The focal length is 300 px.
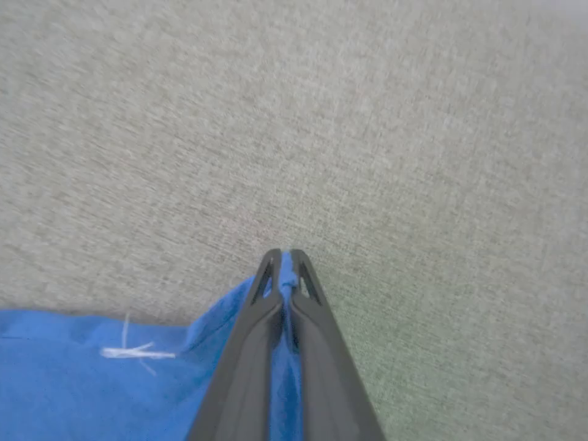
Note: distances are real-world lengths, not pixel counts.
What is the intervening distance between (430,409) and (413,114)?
0.359 ft

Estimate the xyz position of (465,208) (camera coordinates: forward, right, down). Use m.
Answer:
(0.114, 0.064, -0.004)

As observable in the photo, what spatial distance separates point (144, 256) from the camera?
0.339 feet

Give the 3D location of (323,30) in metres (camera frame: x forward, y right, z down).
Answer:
(0.130, 0.012, -0.079)

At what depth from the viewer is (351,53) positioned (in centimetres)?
12.9

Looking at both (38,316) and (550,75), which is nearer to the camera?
(38,316)

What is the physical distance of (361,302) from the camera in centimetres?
10.6

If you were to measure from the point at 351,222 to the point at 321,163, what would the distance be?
25mm

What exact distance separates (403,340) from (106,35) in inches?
6.49

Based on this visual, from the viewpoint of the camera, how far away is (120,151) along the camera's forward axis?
11.1cm

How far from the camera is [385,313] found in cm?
10.5

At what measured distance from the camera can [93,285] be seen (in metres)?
0.101

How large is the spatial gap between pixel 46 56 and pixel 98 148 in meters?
0.049

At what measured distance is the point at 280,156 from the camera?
116 millimetres

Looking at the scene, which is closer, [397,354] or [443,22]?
[397,354]

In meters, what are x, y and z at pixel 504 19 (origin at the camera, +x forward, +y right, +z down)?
(0.134, 0.091, -0.087)

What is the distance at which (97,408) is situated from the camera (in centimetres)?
9.5

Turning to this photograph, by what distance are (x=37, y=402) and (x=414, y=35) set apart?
201 mm

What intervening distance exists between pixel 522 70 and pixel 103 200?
0.174m

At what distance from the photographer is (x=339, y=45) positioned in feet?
0.423

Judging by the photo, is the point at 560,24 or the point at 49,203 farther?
the point at 560,24
